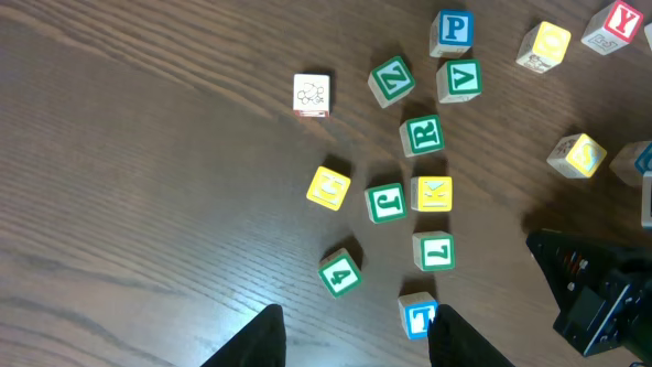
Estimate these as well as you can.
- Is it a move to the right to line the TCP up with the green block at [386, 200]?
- Yes.
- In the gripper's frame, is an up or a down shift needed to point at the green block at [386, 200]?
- It's down in the gripper's frame.
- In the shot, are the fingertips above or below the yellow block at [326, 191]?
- In the shot, the fingertips are below the yellow block at [326, 191].
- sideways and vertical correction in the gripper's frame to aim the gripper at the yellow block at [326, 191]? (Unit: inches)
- Move 0.9 inches left and 2.2 inches down.
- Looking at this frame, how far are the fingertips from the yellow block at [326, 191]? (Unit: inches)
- I estimate 8.5 inches.
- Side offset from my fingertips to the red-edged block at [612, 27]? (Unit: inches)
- That's 9.2 inches right.
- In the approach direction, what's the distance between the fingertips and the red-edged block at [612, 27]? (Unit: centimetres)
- Something like 28.5 centimetres.
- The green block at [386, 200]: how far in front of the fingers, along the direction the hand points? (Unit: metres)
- Close to 0.207 metres.
